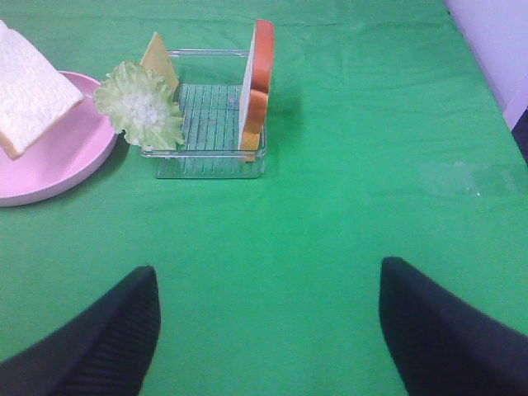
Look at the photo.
### Would you agree or disagree with calling it a mistake to say the lettuce near column 134, row 96 is left of the gripper from the camera's view?
disagree

### If a curtain were drawn across the photo starting from the left edge, would the plate near column 70, row 152 be hidden before the centre is?
yes

